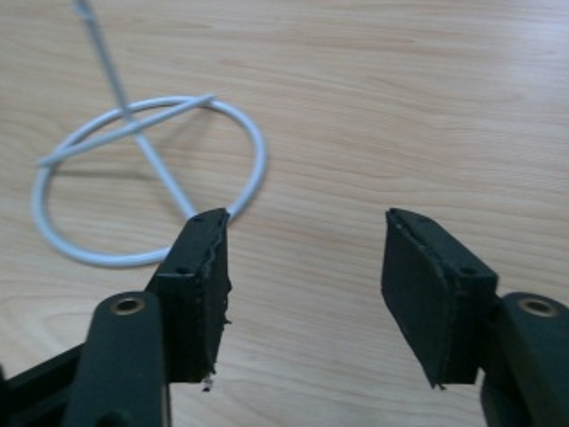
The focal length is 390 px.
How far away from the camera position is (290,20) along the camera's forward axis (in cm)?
33.5

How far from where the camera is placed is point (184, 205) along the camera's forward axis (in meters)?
0.193

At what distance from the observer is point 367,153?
0.223 metres

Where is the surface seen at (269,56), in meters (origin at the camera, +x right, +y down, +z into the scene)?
(-0.012, -0.123, 0.300)

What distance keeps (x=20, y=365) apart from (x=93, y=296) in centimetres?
3.8

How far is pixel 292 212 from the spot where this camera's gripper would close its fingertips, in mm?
87

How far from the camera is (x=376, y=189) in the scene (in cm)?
20.5

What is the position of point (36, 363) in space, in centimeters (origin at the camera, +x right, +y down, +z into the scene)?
(-10.3, 6.3, 15.6)

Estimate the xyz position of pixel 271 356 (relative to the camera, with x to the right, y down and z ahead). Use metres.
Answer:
(-0.005, 0.057, 0.153)

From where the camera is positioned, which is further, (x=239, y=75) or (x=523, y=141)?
(x=239, y=75)

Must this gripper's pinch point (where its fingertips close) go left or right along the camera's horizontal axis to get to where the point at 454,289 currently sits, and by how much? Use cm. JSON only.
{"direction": "right", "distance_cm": 2.6}

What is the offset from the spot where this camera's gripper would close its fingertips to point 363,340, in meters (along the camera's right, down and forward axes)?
(0.026, 0.042, 0.042)

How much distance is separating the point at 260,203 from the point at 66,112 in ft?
0.560

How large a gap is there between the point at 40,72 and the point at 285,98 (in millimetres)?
210

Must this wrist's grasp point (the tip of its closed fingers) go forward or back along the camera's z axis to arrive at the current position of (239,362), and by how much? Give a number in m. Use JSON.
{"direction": "forward", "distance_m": 0.040}

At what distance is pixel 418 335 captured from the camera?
8.4 cm

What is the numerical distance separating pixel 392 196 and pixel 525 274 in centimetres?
6.8

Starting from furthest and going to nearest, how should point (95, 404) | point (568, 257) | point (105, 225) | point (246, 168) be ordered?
point (246, 168)
point (105, 225)
point (568, 257)
point (95, 404)

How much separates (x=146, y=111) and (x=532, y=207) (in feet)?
0.780

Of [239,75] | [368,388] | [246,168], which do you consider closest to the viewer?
[368,388]

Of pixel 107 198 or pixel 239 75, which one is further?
pixel 239 75

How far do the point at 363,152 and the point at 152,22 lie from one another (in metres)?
0.255

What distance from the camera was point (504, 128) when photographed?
0.229 meters

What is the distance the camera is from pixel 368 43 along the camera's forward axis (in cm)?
30.1

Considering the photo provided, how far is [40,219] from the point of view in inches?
7.92

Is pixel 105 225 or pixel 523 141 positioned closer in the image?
pixel 105 225

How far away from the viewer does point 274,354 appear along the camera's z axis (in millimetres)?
153
